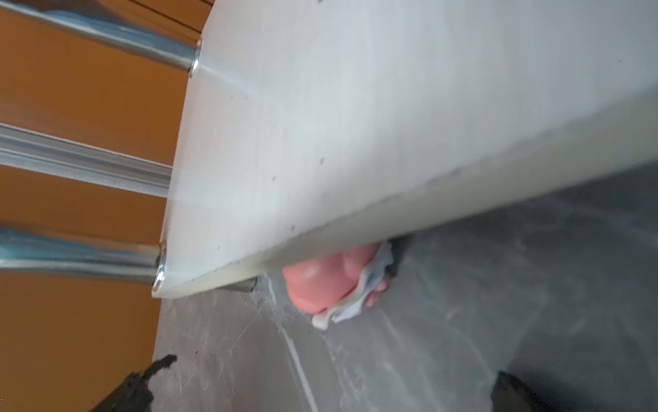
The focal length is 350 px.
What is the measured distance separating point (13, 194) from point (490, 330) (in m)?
0.66

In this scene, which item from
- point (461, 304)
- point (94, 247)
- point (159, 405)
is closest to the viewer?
point (461, 304)

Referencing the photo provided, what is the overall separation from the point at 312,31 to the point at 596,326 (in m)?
0.10

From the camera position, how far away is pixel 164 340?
47.1 centimetres

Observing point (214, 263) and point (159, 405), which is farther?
point (159, 405)

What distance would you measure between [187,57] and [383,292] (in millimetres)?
234

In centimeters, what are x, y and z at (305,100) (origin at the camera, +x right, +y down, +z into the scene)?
(-0.7, -2.8, 9.5)

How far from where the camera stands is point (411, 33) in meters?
0.06

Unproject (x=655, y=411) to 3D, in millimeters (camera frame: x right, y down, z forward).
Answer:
(69, 41, 77)

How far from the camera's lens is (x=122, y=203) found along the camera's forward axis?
588mm

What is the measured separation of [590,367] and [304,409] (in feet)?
0.44

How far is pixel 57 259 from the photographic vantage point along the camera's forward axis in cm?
19.8

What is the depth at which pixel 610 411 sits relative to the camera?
0.273ft

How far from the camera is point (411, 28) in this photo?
0.06 metres

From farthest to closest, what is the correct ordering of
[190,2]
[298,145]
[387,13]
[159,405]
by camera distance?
[159,405] > [190,2] > [298,145] > [387,13]

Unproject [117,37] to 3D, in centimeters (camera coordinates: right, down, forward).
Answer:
(-15.7, -11.7, 25.0)

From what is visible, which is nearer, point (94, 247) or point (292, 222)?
point (292, 222)

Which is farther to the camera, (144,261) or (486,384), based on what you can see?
(144,261)

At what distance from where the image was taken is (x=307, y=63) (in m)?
0.10

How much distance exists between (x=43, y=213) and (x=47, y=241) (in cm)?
42.9

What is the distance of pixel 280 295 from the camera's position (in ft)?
0.74

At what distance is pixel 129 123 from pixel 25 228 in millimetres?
348

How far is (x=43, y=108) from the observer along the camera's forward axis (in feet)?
1.52
